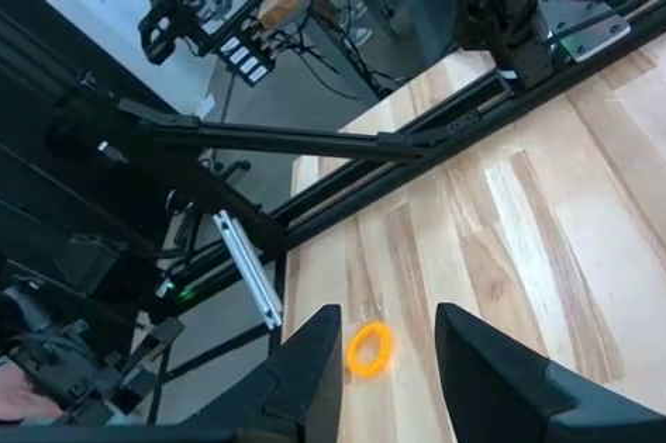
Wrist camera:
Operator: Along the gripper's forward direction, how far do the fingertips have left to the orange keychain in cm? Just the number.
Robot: 28.6
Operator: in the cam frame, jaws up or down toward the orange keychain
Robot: down
